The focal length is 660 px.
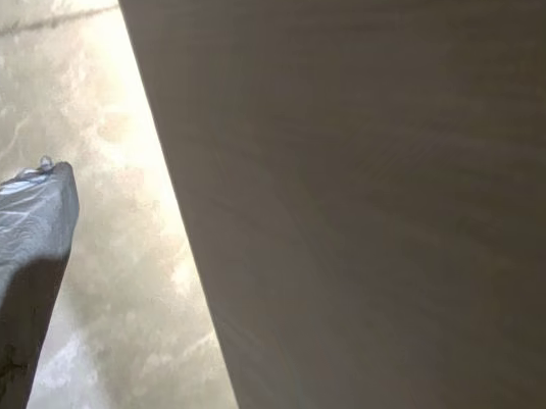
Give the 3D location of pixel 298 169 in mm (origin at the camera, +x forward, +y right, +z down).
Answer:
(218, 8, -11)

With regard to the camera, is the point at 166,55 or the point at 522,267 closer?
the point at 522,267

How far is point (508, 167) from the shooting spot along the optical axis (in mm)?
134

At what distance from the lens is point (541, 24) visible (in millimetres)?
119

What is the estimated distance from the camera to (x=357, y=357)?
22.8 cm

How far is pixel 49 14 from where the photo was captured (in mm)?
518

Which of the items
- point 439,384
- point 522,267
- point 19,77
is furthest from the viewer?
point 19,77

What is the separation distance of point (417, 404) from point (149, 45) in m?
0.20

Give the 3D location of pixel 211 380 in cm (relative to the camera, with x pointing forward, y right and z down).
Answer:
(64.9, -6.1, 17.5)

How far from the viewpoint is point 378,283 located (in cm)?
19.8

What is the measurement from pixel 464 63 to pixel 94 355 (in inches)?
20.43

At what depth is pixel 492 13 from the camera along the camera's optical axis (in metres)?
0.12

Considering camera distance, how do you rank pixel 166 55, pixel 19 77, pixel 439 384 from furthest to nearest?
pixel 19 77
pixel 166 55
pixel 439 384

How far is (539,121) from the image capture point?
12.3cm

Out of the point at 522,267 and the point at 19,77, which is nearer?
the point at 522,267

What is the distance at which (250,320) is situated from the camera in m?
0.33

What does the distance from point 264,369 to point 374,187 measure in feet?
0.58

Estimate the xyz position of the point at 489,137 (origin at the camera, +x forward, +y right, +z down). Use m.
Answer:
(0.136, 0.044, -0.014)

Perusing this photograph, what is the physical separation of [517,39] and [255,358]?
9.82 inches

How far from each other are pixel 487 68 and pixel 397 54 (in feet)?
0.09

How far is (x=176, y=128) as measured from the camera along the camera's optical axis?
1.047ft
